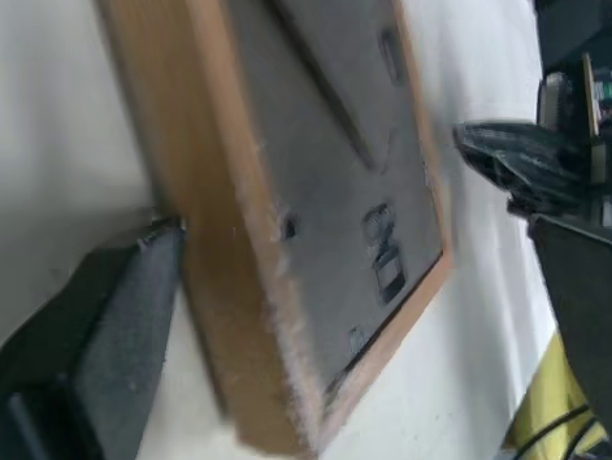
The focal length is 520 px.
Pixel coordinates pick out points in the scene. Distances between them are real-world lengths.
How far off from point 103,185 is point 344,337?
0.064 metres

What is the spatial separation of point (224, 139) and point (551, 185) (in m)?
0.192

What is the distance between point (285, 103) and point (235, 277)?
0.123 ft

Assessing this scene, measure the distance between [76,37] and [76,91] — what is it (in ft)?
0.035

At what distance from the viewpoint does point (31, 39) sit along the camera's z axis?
3.40 inches

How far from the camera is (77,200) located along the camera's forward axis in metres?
0.092

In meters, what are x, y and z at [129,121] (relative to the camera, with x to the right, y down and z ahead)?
(-0.035, -0.021, 0.100)

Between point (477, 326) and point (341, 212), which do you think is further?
point (477, 326)

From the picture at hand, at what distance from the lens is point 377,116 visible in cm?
14.9

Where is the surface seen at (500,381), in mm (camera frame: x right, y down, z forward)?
(119, 92, 311)

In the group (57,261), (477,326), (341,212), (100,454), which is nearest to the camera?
(100,454)

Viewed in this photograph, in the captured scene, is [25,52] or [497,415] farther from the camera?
[497,415]

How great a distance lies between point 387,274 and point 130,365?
89 mm

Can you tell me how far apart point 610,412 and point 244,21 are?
9.2 centimetres

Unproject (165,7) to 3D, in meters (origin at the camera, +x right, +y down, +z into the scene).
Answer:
(-0.024, -0.039, 0.087)

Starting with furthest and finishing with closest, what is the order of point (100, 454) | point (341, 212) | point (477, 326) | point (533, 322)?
point (533, 322)
point (477, 326)
point (341, 212)
point (100, 454)

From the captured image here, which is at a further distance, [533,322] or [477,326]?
[533,322]

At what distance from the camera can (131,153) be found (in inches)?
4.03

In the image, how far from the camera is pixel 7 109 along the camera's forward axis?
82 millimetres

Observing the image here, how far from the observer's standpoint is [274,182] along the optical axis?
0.100 meters

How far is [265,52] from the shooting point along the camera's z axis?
0.333ft

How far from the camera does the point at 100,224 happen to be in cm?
9.6

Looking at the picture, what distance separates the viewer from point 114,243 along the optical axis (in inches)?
3.26
